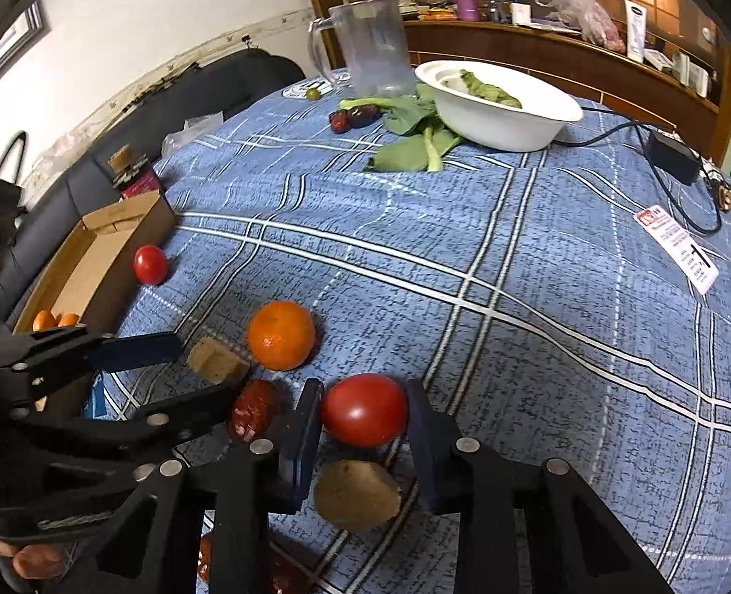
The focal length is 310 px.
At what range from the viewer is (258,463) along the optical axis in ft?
0.216

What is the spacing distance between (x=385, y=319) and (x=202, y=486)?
0.367 feet

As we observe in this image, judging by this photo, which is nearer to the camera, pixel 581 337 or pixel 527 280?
pixel 581 337

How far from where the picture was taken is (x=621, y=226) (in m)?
0.160

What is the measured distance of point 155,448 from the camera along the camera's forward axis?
3.07 inches

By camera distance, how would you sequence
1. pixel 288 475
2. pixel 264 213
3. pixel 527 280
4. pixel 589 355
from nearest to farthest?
pixel 288 475, pixel 589 355, pixel 527 280, pixel 264 213

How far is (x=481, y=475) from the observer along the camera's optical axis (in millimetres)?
61

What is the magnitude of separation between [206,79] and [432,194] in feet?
4.042

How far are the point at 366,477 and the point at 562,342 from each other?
0.353ft

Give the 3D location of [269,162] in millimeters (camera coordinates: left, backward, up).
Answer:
(100, -290, 141)

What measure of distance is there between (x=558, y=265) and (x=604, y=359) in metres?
0.061

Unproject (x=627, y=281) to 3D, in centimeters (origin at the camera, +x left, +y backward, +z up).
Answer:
(-15.6, -13.5, 1.1)

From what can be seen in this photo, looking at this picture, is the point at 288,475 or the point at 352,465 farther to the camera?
the point at 352,465

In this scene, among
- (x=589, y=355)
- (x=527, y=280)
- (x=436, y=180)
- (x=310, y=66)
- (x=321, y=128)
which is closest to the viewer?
(x=589, y=355)

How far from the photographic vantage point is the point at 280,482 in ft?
0.212

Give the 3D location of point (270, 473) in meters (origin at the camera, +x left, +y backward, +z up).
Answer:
(0.024, -0.067, -0.045)

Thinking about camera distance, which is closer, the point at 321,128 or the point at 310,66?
the point at 321,128

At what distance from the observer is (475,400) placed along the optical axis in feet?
0.392

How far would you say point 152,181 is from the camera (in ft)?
1.018

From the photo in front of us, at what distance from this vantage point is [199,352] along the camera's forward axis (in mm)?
133

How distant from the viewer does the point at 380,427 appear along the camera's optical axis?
0.321ft

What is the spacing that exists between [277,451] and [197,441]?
9.1 centimetres

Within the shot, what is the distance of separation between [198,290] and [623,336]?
26.5cm
